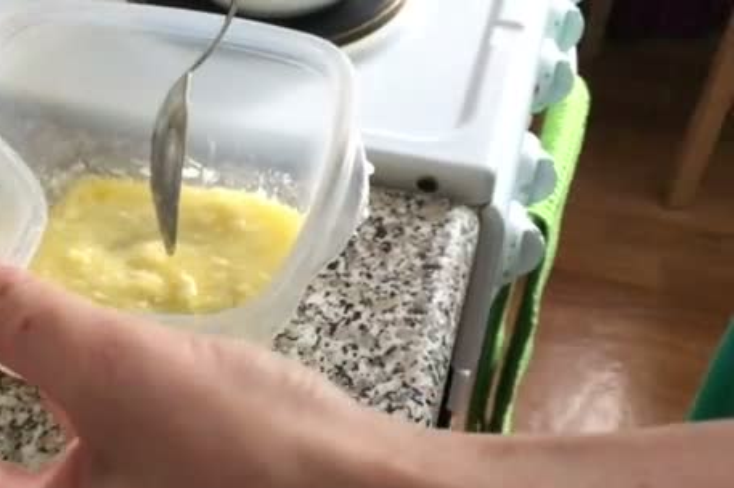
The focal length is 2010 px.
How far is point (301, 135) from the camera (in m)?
1.138
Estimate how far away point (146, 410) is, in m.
0.782
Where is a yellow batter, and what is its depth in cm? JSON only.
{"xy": [137, 259], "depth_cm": 106.0}
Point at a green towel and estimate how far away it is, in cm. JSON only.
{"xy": [535, 283], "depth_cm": 139.7}
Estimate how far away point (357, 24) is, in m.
1.237
